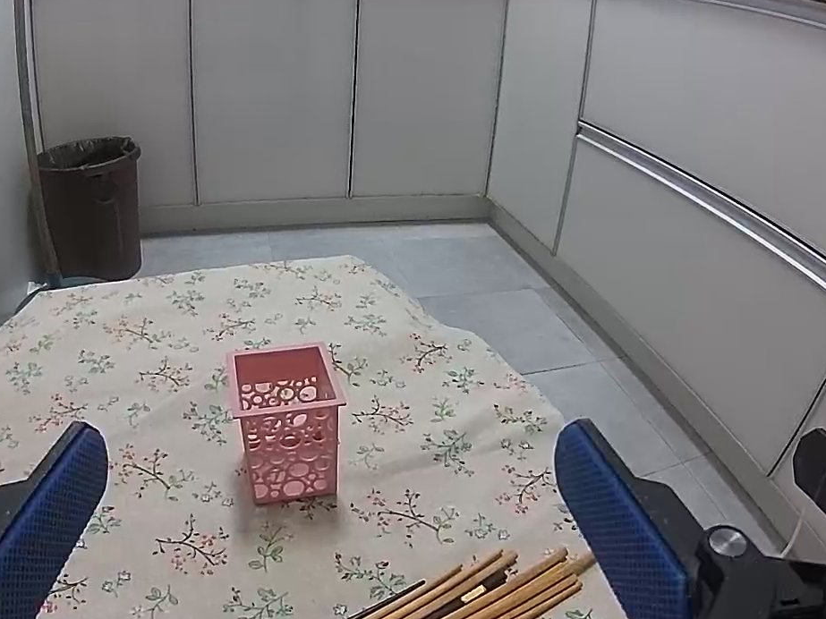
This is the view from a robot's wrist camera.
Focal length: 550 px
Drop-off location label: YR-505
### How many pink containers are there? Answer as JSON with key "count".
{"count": 1}

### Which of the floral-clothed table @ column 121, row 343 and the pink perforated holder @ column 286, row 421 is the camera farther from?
The floral-clothed table.

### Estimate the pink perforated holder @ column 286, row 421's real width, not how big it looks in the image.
~6.9 centimeters.

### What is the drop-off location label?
The drop-off location label is YR-505.

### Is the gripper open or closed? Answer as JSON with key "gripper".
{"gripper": "open"}

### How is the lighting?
Fairly even indoor light

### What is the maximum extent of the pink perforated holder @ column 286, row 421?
~12.3 centimeters.

